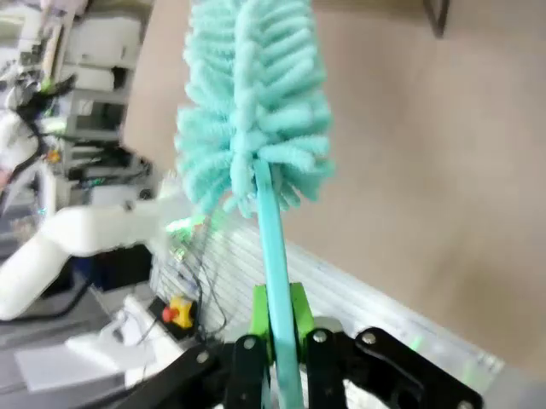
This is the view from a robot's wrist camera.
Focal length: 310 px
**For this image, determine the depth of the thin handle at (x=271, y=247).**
It's about 4.8 inches away.

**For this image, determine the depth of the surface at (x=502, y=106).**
It's about 12.0 inches away.

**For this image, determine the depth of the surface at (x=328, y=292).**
It's about 25.6 inches away.

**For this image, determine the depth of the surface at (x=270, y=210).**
It's about 5.0 inches away.

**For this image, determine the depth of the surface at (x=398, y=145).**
It's about 15.8 inches away.

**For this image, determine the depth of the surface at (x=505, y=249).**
It's about 12.6 inches away.

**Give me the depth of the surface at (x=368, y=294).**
Somewhere near 23.3 inches.

